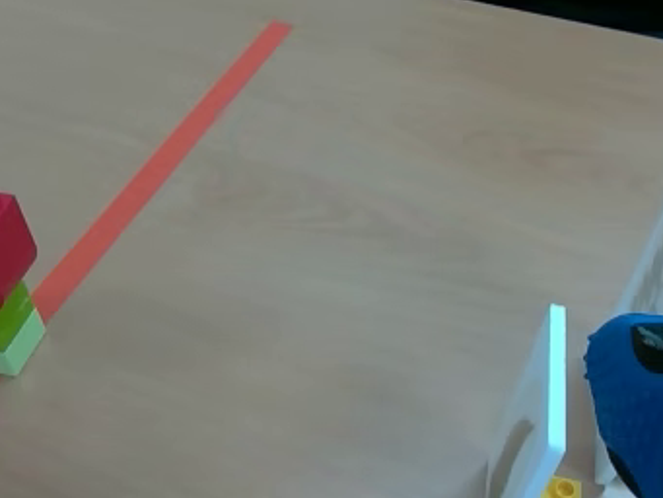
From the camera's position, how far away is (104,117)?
54.1cm

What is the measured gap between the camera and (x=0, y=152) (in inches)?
20.20

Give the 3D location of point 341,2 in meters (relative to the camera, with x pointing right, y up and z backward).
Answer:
(0.009, 0.203, -0.654)

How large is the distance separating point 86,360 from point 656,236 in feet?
0.930

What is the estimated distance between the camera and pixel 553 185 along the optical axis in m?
0.492

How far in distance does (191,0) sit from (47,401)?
1.305 ft

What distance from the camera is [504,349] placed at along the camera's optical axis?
398 millimetres

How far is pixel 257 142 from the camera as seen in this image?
52.2 centimetres

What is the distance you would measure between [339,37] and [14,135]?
25.4 centimetres

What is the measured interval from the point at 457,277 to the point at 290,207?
0.114 metres

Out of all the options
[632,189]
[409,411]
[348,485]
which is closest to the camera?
[348,485]

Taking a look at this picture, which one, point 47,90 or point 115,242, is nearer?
point 115,242

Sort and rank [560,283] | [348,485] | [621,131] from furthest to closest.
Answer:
[621,131] > [560,283] > [348,485]

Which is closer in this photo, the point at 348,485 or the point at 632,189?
the point at 348,485

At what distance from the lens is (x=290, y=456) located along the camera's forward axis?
0.353 m

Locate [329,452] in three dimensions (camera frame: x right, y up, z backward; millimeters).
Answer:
(-1, -96, -354)

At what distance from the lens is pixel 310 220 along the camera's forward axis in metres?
0.468

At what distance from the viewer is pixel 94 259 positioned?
0.444 m

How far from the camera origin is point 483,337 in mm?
403

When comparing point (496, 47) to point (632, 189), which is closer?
point (632, 189)

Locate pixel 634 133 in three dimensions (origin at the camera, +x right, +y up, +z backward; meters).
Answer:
(0.211, 0.080, -0.533)

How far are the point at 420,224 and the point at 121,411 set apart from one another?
0.678 ft

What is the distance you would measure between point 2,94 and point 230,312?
27.3cm
